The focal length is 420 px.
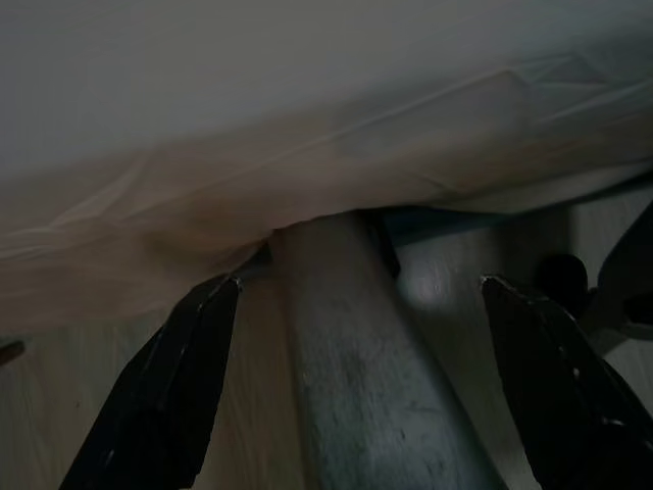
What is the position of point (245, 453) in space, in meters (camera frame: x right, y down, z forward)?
(-0.113, 0.282, 0.559)

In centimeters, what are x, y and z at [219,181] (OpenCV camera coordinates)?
(-4.3, -2.5, 16.2)

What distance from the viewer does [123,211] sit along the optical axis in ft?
0.550

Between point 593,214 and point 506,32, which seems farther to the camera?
point 593,214

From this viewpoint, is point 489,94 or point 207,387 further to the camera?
point 489,94

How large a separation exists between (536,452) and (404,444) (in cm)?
6.9

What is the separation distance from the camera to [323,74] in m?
0.144

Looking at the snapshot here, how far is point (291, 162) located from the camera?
159 millimetres

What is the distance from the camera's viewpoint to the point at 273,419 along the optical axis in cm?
56.1

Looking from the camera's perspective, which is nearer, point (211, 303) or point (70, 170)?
point (211, 303)

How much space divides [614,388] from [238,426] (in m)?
0.572

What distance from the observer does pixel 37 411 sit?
598mm

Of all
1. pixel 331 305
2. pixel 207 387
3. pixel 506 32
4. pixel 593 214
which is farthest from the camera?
pixel 593 214

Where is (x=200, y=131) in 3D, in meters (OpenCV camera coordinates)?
(-0.046, -0.041, 0.146)

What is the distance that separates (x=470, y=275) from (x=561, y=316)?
0.525 m

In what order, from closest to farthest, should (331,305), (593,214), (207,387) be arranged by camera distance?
(207,387)
(331,305)
(593,214)

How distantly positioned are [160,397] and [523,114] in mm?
158

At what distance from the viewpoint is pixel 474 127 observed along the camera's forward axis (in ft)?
0.524

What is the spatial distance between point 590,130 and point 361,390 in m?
0.146

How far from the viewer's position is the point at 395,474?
135 mm

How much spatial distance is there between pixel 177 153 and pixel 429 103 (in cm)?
9.2

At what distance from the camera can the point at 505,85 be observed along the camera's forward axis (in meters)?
0.149

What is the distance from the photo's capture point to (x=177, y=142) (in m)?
0.147
